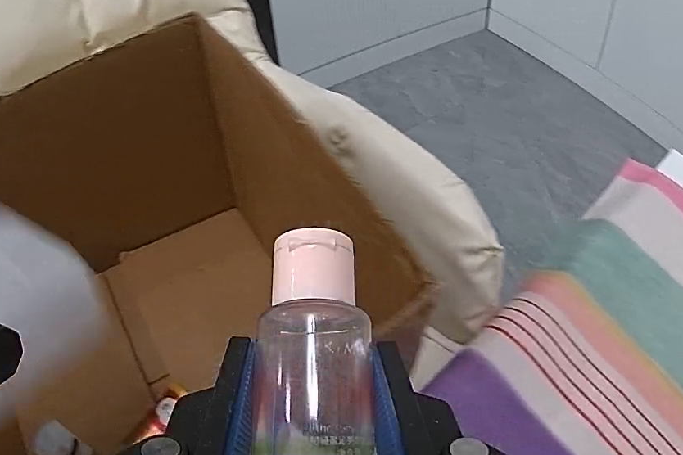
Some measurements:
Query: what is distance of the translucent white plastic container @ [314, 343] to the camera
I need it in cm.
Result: 10.9 cm
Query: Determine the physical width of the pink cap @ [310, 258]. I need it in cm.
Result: 1.9 cm
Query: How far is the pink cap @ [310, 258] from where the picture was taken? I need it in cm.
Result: 11.9 cm
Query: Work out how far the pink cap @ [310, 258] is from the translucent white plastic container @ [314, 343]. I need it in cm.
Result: 2.1 cm
